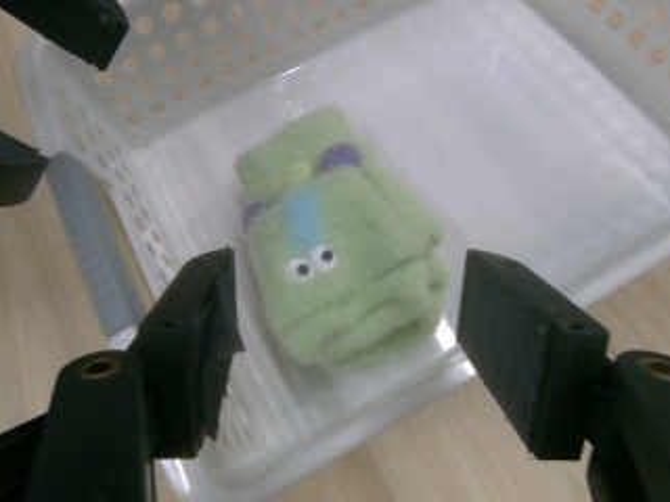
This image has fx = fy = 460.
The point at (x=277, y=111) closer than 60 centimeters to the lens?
Yes
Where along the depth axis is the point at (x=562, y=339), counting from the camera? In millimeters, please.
69 millimeters
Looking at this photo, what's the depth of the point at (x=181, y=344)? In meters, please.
0.065 meters
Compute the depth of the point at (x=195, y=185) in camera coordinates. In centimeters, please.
25.9 centimeters
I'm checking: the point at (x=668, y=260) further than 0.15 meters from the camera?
Yes
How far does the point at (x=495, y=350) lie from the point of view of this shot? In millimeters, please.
87 millimeters
